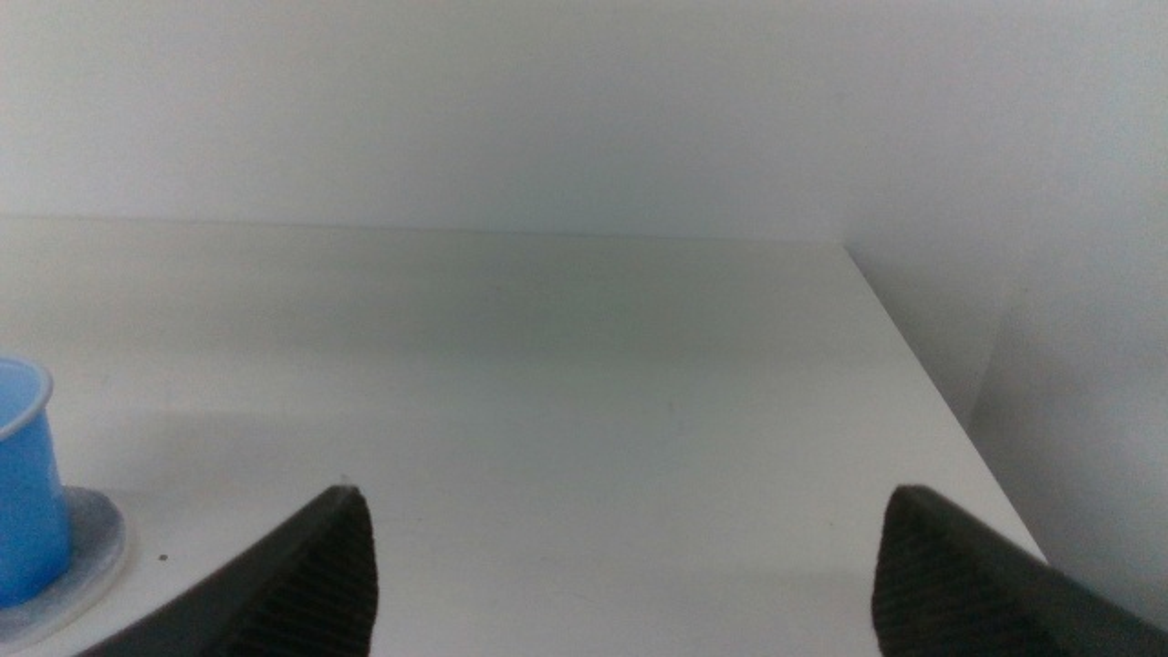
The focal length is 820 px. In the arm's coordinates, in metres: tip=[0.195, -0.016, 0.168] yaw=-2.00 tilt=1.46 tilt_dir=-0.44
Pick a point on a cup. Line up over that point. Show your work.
Cup: at (33, 513)
Going straight down, the gripper lands: below the picture
Offset right in the picture: about -0.205 m
Offset up in the picture: about 0.149 m
Picture right, in the arm's axes = (cos(yaw), sin(yaw)) = (cos(-2.00), sin(-2.00)) = (-0.416, -0.909)
Picture up, in the arm's axes = (-sin(yaw), cos(yaw)) = (0.909, -0.416)
Move = offset right * picture right + offset up * picture up = -0.205 * (-0.416, -0.909) + 0.149 * (0.909, -0.416) = (0.221, 0.124) m
New position = tip + move = (0.195, -0.016) + (0.221, 0.124) = (0.416, 0.108) m
Distance to move = sqrt(0.221^2 + 0.124^2) = 0.253 m
Already lined up (within 0.02 m)? 0.253 >= 0.02, so no
